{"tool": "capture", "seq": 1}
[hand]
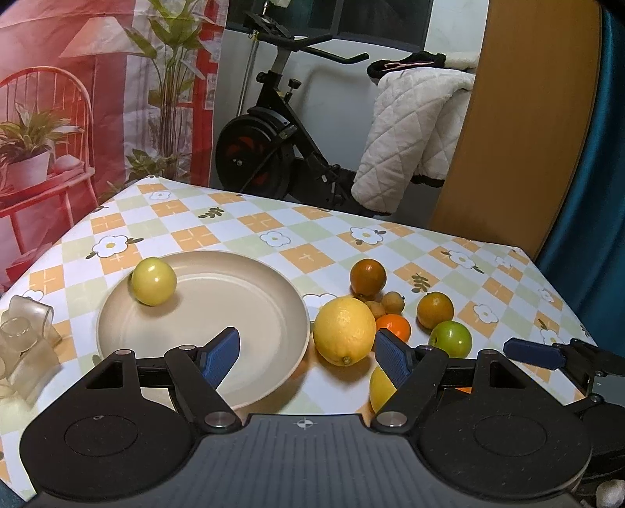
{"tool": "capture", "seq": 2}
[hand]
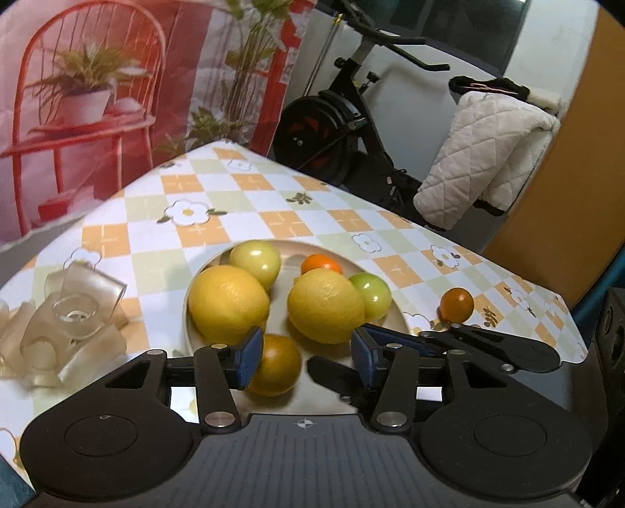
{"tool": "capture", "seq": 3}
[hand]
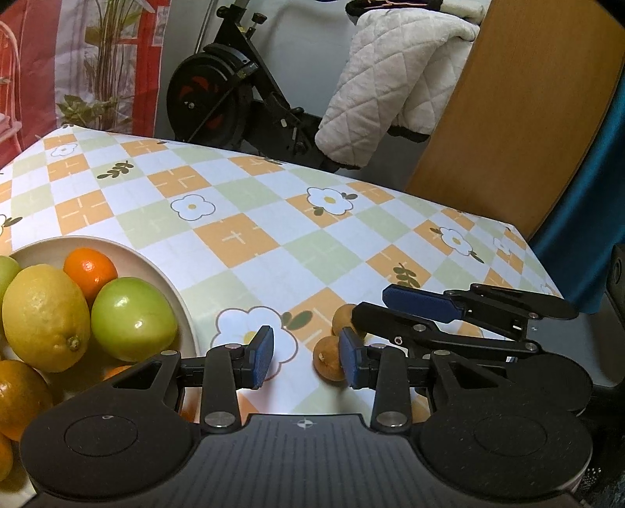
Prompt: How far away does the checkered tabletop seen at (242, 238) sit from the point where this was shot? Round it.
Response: About 0.25m

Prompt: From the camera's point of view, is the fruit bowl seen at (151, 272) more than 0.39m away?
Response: Nope

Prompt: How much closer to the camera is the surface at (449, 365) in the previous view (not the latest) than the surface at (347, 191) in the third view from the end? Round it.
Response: 0.97m

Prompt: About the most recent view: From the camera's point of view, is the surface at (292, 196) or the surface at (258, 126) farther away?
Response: The surface at (258, 126)

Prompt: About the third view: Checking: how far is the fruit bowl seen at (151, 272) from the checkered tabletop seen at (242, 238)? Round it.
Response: About 0.10m

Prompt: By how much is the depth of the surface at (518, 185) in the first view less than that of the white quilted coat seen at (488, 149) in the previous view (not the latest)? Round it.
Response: 0.12m

